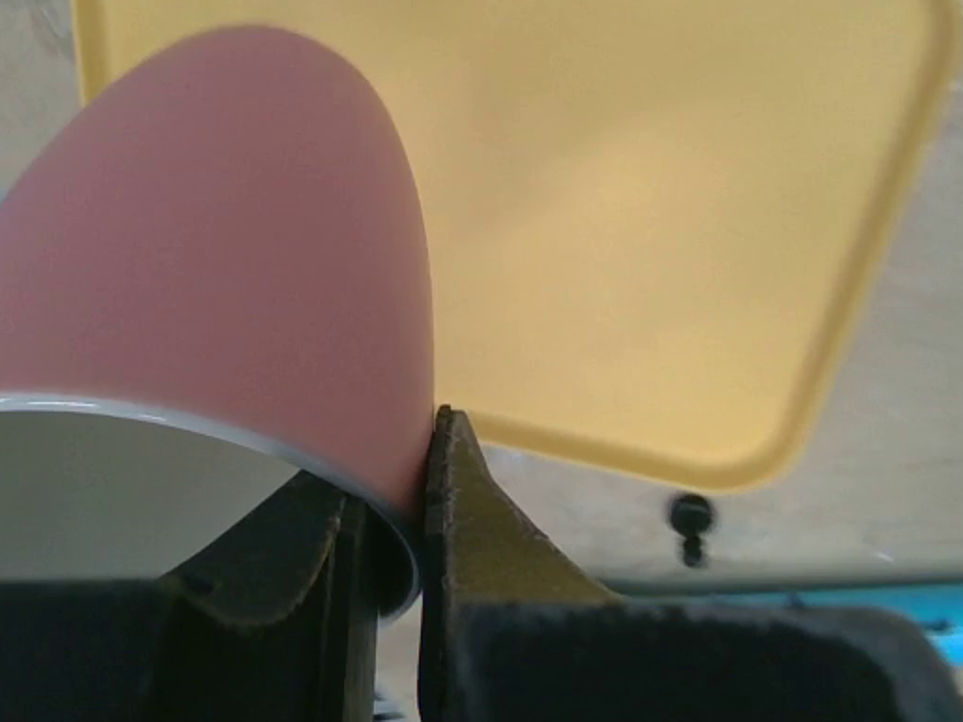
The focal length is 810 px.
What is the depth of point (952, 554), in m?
0.34
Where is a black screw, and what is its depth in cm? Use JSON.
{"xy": [692, 515], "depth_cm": 35.4}
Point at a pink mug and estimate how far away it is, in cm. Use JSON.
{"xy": [165, 352], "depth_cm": 9.4}
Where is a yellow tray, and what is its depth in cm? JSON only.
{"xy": [661, 72], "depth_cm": 27.7}
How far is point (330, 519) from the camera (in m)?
0.09
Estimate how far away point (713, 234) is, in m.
0.30
